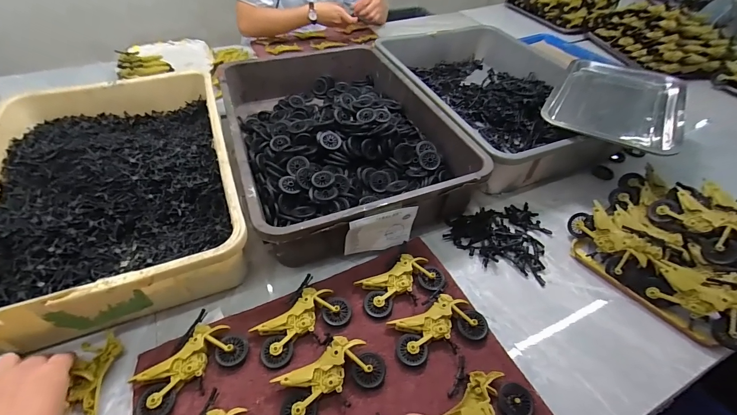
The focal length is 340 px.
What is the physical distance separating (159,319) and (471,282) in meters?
0.422

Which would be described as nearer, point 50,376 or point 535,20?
point 50,376

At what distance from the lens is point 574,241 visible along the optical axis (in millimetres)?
529

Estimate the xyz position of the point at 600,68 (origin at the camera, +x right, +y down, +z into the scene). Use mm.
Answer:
(505, -304, 743)

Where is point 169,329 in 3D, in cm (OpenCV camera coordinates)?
(-25.2, 15.4, 43.2)

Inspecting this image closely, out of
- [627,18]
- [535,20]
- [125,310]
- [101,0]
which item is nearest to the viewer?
[125,310]

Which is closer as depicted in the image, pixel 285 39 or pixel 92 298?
pixel 92 298

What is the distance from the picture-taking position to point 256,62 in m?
0.758

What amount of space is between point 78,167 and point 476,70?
91.2cm

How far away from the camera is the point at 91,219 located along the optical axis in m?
0.495

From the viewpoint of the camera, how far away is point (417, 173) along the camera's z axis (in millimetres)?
594

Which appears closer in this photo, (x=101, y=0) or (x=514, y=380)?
(x=514, y=380)

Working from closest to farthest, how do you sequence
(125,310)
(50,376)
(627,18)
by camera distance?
(50,376), (125,310), (627,18)

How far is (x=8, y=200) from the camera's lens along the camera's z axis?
1.671ft

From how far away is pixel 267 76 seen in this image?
0.788 m

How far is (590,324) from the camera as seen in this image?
43.5 cm

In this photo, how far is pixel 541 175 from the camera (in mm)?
614

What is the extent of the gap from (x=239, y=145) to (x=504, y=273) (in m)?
0.448

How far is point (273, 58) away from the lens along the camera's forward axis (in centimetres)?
77.7

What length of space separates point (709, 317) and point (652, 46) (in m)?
0.821

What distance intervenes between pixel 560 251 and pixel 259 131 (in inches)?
21.72

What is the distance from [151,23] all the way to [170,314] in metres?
2.299

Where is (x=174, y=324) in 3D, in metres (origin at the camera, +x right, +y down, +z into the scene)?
(-0.249, 0.149, 0.438)
